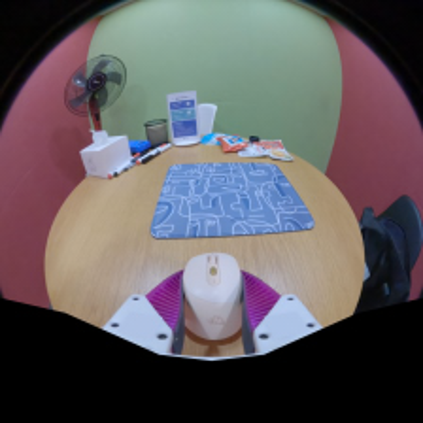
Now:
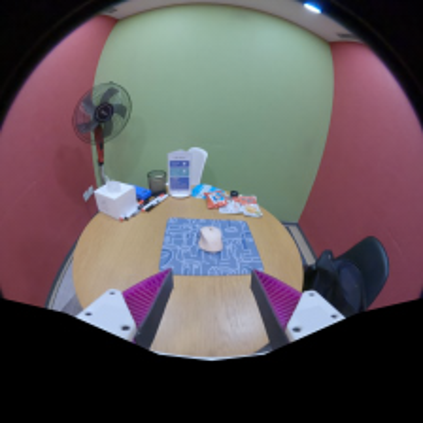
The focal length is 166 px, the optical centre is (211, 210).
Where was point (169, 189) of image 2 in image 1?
[172, 138]
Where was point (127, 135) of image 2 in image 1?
[126, 104]
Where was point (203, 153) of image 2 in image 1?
[211, 107]
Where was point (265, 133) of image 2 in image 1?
[278, 87]
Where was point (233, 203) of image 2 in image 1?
[254, 146]
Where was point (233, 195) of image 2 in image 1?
[253, 140]
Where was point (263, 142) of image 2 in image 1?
[277, 97]
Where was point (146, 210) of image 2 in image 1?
[142, 162]
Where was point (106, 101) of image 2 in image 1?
[98, 71]
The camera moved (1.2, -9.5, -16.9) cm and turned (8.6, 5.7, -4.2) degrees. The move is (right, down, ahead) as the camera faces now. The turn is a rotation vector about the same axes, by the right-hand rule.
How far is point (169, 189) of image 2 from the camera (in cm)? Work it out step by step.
Same point in image 1: (172, 138)
Lens distortion: too large to triangulate
Depth by eye ≈ 76.0 cm
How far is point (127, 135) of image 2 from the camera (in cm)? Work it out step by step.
Same point in image 1: (126, 104)
Lens distortion: too large to triangulate
Depth by eye ≈ 125.3 cm
